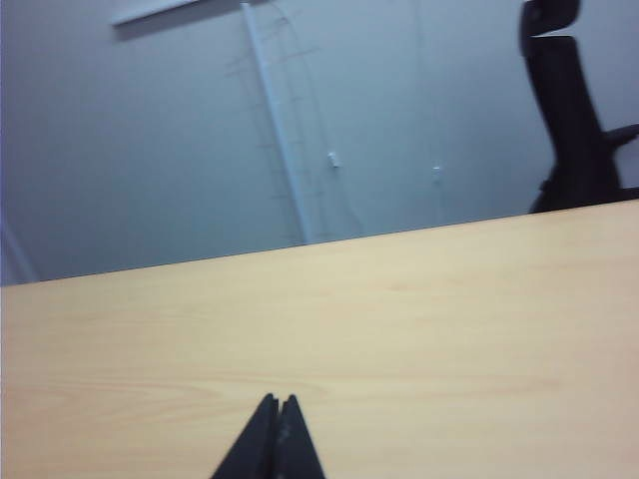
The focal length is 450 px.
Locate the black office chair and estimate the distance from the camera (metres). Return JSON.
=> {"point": [574, 111], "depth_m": 1.21}
